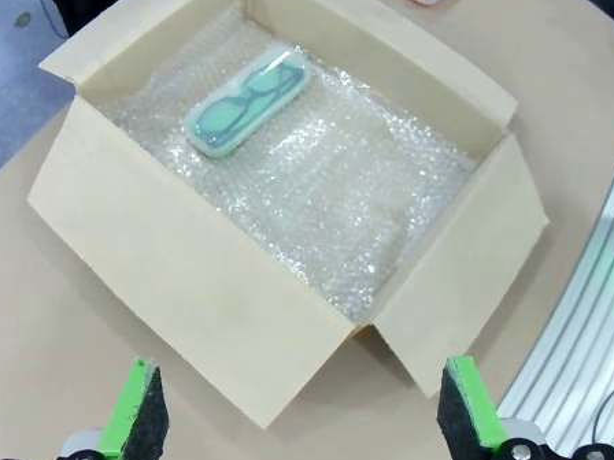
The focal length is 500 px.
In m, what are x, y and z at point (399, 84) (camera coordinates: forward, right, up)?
(0.526, 0.103, 0.160)

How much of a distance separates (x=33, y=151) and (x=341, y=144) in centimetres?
36.1

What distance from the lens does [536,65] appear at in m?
0.639

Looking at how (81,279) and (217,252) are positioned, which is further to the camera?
(81,279)

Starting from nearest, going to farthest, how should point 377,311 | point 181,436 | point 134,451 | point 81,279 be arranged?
point 134,451 < point 377,311 < point 181,436 < point 81,279

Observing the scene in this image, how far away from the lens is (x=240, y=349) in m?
0.413

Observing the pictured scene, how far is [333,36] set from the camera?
1.757ft

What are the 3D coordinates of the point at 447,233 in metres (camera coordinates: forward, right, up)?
(0.415, 0.120, -0.003)

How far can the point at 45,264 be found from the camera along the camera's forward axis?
47.7 cm

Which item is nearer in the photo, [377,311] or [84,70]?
[377,311]

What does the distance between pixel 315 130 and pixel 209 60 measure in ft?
0.525

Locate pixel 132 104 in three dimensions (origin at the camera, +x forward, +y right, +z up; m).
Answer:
(0.529, -0.197, 0.143)

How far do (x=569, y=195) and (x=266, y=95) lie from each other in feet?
1.286

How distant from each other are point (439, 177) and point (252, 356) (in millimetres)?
286

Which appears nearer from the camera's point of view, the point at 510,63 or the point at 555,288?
the point at 555,288

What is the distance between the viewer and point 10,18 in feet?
5.499

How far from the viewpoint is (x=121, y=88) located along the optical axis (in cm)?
50.7

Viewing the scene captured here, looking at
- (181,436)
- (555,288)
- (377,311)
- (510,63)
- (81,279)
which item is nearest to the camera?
(377,311)

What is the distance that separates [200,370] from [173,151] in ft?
0.773

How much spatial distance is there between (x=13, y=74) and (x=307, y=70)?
155.7 cm

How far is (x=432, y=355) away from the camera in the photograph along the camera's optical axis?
42.3cm

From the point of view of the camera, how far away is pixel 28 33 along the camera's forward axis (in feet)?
5.419

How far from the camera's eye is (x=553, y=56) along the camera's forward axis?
25.60 inches
